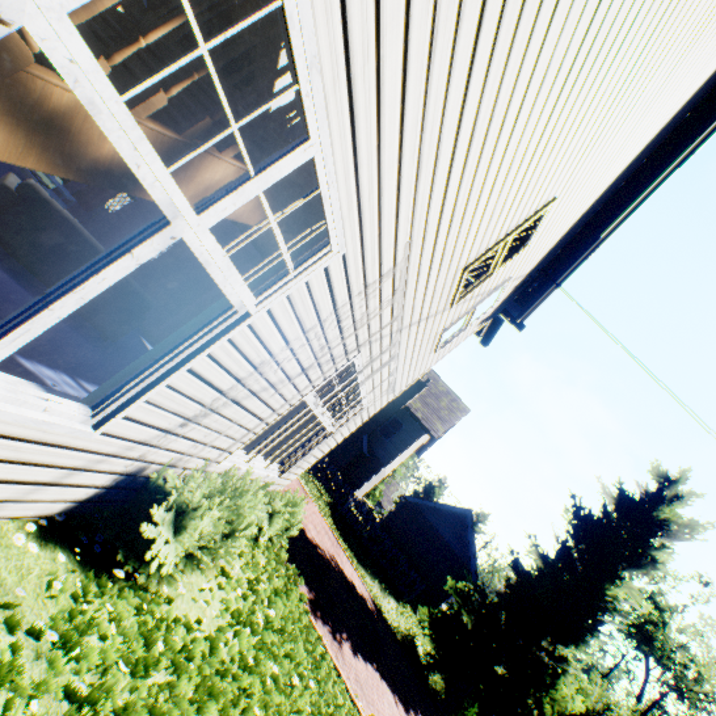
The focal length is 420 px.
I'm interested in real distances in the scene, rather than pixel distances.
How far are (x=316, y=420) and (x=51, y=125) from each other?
6331 mm

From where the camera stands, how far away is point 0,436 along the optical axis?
207 centimetres

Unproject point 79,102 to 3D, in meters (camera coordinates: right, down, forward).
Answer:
(-0.96, -0.87, 1.41)

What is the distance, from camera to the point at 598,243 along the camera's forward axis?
8.15 m

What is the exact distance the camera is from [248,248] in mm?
10018

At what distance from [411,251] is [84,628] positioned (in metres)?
3.58

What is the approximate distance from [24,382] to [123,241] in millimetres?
7578

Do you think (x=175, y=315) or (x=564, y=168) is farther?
(x=175, y=315)

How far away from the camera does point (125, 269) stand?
6.14ft

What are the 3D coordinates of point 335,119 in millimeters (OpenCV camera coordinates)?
(-113, -1129, 1989)

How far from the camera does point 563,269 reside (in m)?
8.47

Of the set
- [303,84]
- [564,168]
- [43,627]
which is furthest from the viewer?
[564,168]

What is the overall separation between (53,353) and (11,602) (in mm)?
3569

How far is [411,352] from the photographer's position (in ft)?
22.0

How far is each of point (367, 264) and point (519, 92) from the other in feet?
5.10

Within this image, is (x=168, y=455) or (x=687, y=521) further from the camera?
(x=687, y=521)

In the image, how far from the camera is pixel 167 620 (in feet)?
10.8

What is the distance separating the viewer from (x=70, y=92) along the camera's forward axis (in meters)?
1.36

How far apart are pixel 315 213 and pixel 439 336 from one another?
15.7 feet

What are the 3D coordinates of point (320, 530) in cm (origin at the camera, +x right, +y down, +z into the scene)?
(-142, 640, 1555)

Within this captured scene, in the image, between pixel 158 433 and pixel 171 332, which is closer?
pixel 158 433

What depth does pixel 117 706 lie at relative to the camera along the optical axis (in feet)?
7.82

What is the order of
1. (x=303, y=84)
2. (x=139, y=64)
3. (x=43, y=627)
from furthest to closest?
(x=139, y=64), (x=43, y=627), (x=303, y=84)
